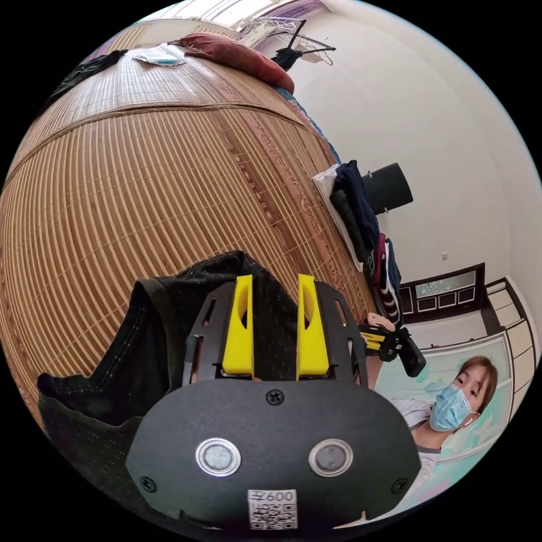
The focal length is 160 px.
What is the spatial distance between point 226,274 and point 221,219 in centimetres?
9.9

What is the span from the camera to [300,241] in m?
0.353

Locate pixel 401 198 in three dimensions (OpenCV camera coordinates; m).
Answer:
(1.800, -1.084, 1.638)

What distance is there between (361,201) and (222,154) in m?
0.429

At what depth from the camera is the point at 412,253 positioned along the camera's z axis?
2163 mm

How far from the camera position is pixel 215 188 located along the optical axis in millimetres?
246

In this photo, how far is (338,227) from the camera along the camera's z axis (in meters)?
0.488

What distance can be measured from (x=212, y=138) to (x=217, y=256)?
264 millimetres

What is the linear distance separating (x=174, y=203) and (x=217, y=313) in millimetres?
206

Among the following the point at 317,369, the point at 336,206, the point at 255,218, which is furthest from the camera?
the point at 336,206

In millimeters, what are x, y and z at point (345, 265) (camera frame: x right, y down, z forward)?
(222, -33, 462)

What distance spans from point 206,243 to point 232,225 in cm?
6.1

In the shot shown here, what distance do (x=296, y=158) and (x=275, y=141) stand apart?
88 mm

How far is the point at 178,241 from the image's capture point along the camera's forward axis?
0.643ft

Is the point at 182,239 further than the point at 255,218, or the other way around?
the point at 255,218

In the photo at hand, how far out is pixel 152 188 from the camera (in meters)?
0.171

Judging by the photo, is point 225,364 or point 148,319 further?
point 148,319

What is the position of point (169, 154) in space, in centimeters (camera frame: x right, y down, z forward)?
(-17.7, -20.5, 18.8)

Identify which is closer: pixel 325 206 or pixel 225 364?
pixel 225 364

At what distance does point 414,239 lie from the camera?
2.008 metres

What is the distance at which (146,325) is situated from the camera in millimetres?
142

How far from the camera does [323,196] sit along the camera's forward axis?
0.450 metres

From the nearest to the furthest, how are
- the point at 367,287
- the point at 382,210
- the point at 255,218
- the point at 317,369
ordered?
1. the point at 317,369
2. the point at 255,218
3. the point at 367,287
4. the point at 382,210
